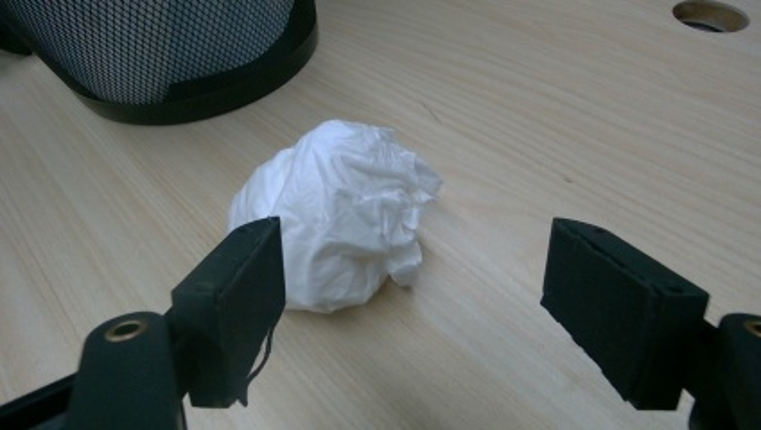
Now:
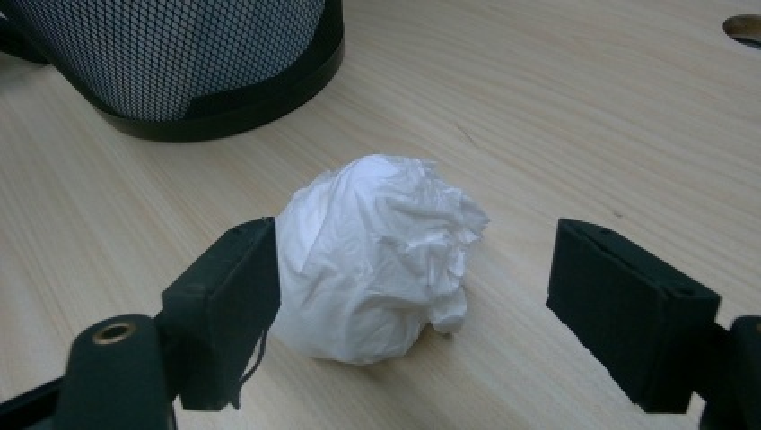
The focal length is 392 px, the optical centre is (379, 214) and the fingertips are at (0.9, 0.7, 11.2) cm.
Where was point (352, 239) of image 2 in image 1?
[310, 193]
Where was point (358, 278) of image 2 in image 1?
[317, 227]
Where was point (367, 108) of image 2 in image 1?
[338, 90]
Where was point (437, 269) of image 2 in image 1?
[390, 221]
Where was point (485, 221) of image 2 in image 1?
[439, 182]
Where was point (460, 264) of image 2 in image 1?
[414, 219]
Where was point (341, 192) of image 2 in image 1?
[302, 152]
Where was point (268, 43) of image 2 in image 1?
[242, 29]
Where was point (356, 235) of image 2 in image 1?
[314, 189]
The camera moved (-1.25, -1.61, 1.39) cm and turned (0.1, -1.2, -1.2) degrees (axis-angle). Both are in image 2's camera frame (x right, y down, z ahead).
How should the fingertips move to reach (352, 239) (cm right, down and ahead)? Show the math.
Match in image 1: (310, 193)
Lens distortion: small
Corrected for the turn = (310, 193) rotated by (-0.1, 1.2, 1.2) degrees = (319, 192)
Shift in y = 192 − 239 = -47 px
Pixels from centre = 192 − 214 = -22 px
Depth = (focal length × move down − pixels from centre × move ahead) / shift = (392 × (-1.61) − (-22) × 1.39) / (-47) = (-631.12 − (-30.58)) / (-47) = -600.54 / (-47) = 12.8 cm
Right of the camera = (x − centre x) × depth / focal length = (352 − 379) × 12.8 / 392 = -0.9 cm
Down from the camera = (y − centre y) × depth / focal length = (239 − 214) × 12.8 / 392 = 0.8 cm
Offset = (right, down, depth) − fingertips = (-0.9, 0.8, 12.8) − (0.9, 0.7, 11.2) = (-1.8, 0.1, 1.6) cm
Would closing now pinch that exact spot? maybe
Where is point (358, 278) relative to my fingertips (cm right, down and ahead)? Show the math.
Match in image 1: (317, 227)
Lens distortion: small
Corrected for the turn = (317, 227) rotated by (-0.1, 1.2, 1.2) degrees = (325, 226)
Shift in y = 226 − 278 = -52 px
Pixels from centre = 226 − 214 = 12 px
Depth = (focal length × move down − pixels from centre × move ahead) / shift = (392 × (-1.61) − 12 × 1.39) / (-52) = (-631.12 − 16.68) / (-52) = -647.8 / (-52) = 12.5 cm
Right of the camera = (x − centre x) × depth / focal length = (358 − 379) × 12.5 / 392 = -0.7 cm
Down from the camera = (y − centre y) × depth / focal length = (278 − 214) × 12.5 / 392 = 2.0 cm
Offset = (right, down, depth) − fingertips = (-0.7, 2.0, 12.5) − (0.9, 0.7, 11.2) = (-1.6, 1.3, 1.3) cm
Would closing now pinch that exact spot? maybe
